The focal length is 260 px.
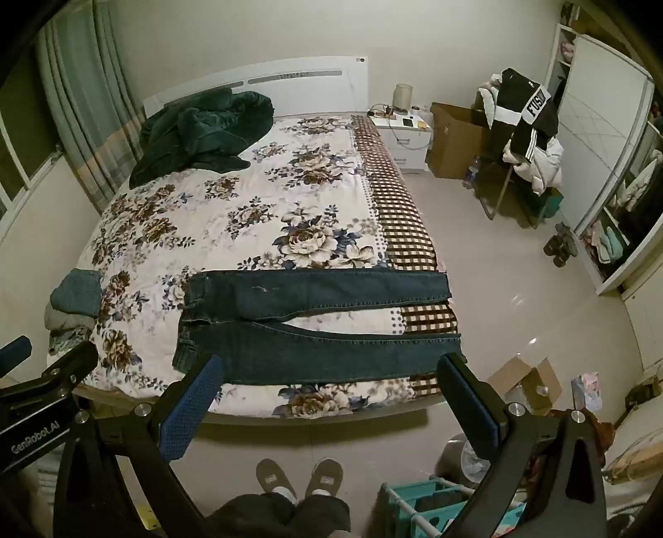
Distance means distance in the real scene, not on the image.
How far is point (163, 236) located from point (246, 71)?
1373 millimetres

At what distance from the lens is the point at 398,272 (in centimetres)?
79.0

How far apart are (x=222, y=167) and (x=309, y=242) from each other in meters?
0.717

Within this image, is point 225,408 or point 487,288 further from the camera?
point 487,288

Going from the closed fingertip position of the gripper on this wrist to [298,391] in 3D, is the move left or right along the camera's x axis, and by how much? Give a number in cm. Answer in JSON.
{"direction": "left", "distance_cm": 8.9}

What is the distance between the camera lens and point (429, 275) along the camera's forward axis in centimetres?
78.8

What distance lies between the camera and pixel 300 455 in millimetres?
894

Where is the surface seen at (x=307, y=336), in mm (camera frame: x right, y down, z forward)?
(-65, 149, 697)

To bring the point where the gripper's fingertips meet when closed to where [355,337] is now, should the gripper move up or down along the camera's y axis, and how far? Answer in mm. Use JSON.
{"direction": "down", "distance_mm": 116}

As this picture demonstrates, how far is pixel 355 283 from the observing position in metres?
0.772

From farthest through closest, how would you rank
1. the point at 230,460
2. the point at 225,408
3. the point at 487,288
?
1. the point at 487,288
2. the point at 230,460
3. the point at 225,408

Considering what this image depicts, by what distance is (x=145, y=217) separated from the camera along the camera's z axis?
0.979 m

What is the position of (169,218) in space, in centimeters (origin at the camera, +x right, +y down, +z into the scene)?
(-72.9, -29.3, 96.5)

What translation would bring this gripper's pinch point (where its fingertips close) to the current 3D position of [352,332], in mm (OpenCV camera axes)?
(61, 103, 575)

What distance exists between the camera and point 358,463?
872 mm

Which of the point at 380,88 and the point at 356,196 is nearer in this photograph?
the point at 356,196

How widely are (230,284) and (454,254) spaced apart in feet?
4.343

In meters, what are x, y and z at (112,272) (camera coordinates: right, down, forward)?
(-0.957, -0.045, 0.812)

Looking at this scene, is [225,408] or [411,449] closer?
[225,408]

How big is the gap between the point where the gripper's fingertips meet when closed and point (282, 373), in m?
0.581

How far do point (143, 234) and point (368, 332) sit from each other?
1040 millimetres

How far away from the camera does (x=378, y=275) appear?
0.783 metres

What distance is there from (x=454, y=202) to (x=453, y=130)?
572 mm

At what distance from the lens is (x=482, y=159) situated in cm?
159.7

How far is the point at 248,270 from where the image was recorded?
800mm

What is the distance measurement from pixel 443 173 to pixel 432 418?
1818 millimetres

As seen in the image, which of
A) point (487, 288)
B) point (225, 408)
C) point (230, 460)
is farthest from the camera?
point (487, 288)
